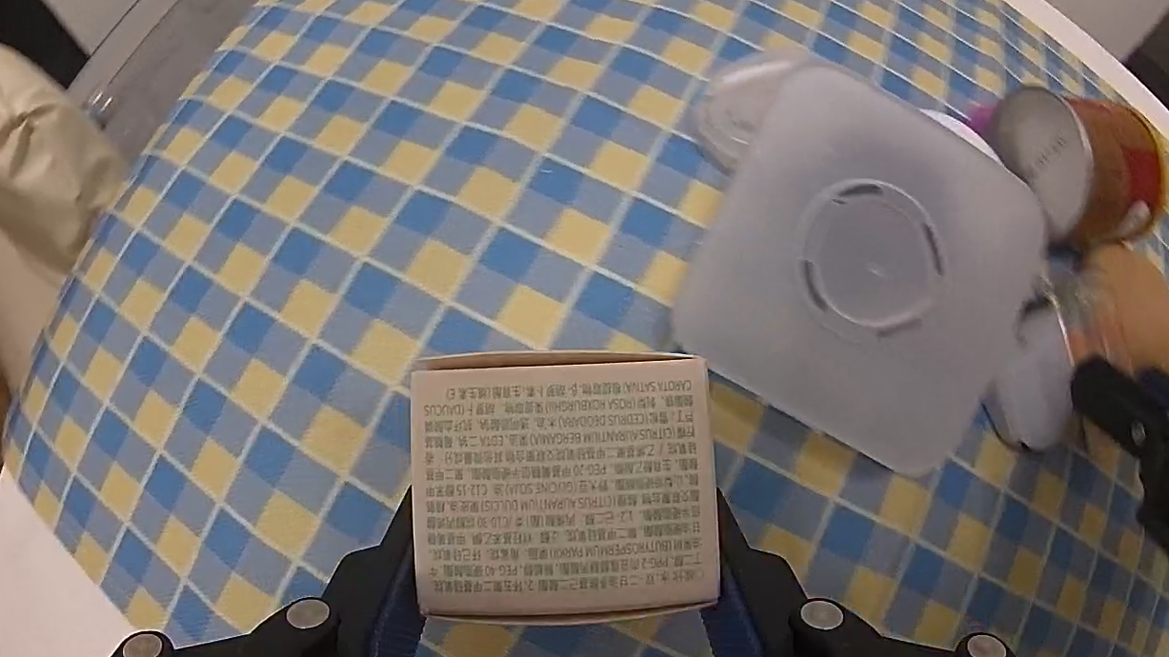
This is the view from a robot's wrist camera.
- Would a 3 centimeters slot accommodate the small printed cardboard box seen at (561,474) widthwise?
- no
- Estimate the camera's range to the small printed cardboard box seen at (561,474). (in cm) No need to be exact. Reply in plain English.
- Its depth is about 9 centimeters.
